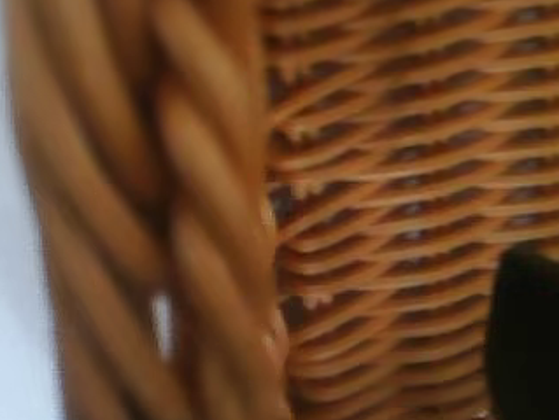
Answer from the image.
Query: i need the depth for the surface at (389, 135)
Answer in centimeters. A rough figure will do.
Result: 15 centimeters
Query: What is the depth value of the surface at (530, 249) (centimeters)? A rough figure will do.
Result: 17 centimeters
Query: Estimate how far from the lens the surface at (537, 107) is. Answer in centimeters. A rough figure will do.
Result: 16 centimeters
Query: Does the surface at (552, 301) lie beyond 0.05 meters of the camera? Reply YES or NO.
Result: YES
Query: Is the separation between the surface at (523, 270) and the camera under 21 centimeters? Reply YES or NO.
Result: YES
